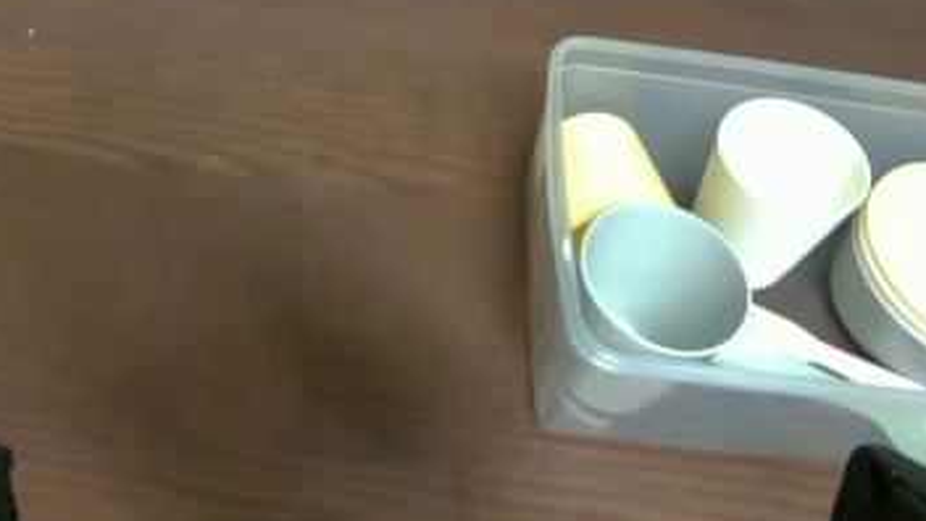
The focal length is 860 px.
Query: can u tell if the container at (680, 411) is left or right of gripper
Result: Right.
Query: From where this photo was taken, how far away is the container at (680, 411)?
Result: Roughly 36.2 cm.
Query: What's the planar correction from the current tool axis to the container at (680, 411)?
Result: Right 11.3 cm, down 17.2 cm.
